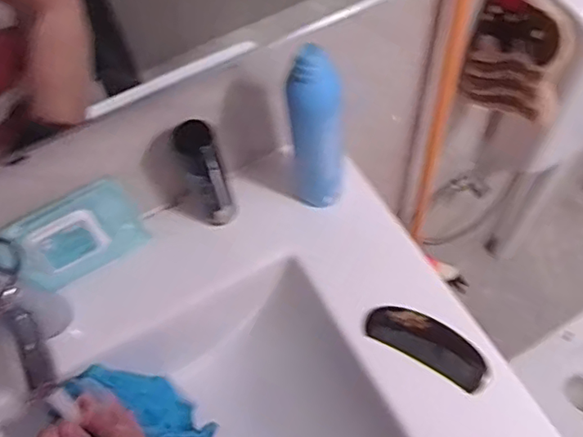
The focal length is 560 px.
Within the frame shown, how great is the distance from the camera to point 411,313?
1.964 feet

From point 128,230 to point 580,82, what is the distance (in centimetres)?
63.5

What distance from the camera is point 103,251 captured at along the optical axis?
655mm

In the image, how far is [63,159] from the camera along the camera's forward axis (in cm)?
64.0

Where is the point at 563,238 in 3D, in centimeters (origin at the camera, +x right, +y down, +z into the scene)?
(74.7, 5.6, 148.8)

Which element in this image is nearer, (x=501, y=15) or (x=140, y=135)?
(x=140, y=135)

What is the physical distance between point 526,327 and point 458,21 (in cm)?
97.7

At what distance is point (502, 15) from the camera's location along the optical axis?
27.31 inches

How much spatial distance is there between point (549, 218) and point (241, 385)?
1.142 meters

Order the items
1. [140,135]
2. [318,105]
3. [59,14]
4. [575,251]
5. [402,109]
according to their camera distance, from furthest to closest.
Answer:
[575,251], [402,109], [59,14], [140,135], [318,105]

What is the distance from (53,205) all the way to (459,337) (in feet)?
1.491

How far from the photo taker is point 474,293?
147.4cm

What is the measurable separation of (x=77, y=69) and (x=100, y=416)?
452mm

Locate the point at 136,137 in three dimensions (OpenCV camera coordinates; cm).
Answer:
(-17.0, -8.9, 62.3)

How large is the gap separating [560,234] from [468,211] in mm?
398

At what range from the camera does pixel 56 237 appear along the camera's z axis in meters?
0.613

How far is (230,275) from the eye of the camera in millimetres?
670

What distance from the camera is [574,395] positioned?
55.35 inches

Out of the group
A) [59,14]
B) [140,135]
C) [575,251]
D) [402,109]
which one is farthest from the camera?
[575,251]

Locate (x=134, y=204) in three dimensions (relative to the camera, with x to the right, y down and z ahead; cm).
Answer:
(-18.0, -1.6, 65.0)

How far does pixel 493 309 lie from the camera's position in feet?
4.721

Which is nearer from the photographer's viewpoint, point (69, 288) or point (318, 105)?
point (318, 105)
